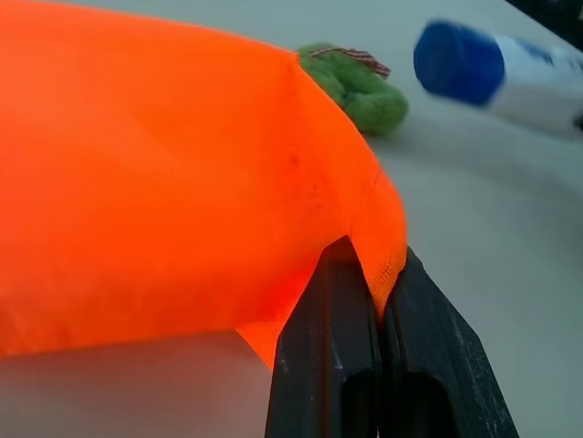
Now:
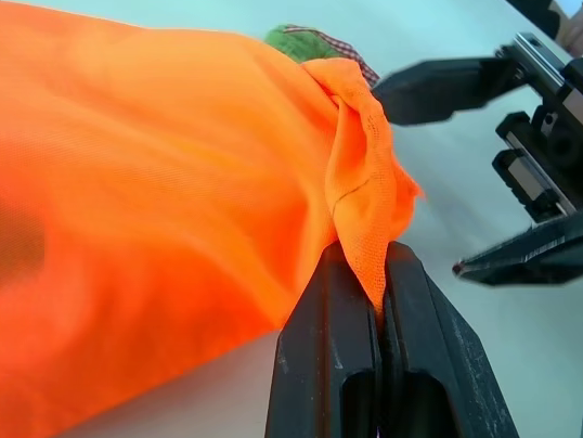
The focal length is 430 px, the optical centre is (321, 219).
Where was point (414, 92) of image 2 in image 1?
moved
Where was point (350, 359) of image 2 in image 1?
on the gripper
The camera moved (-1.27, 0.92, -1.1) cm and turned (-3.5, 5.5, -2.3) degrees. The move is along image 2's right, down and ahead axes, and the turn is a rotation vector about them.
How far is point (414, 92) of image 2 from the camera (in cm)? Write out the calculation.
In image 1: it moved, so can't triangulate
Depth by eye: about 16.7 cm
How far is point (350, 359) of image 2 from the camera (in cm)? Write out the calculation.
In image 1: it moves with the camera, so can't triangulate
Depth by eye: about 6.2 cm
